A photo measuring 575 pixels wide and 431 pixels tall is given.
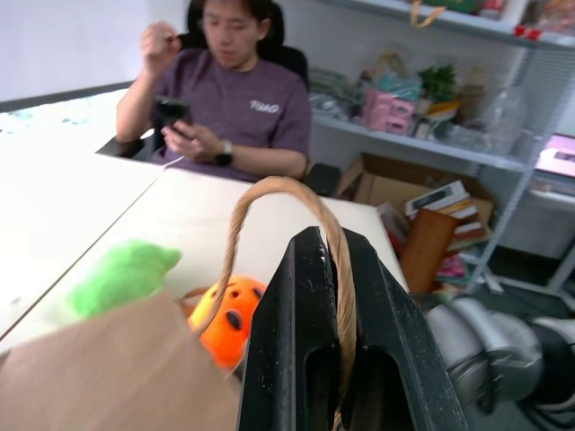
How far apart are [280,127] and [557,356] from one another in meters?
0.864

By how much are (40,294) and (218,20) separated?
831 millimetres

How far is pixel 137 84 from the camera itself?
0.920 metres

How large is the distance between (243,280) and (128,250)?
0.373 ft

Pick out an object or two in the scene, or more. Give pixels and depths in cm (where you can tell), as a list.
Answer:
- tan cord handle (271, 185)
- person (239, 99): 100.2 cm

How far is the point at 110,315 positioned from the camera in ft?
0.708

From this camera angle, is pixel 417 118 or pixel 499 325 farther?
pixel 417 118

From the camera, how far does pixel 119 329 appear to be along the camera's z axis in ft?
0.681

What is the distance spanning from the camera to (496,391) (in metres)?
0.236

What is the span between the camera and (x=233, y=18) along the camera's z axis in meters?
0.923

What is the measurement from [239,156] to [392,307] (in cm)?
89.6

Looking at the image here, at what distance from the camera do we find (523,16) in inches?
50.96

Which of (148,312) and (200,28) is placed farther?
(200,28)

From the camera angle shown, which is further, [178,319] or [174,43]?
[174,43]

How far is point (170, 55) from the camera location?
82.2 centimetres

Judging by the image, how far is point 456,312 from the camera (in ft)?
0.859

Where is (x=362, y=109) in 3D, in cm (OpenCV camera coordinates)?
(31.7, -45.1, 149.6)

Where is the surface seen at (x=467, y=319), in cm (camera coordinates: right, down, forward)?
(13.1, 7.5, 25.5)
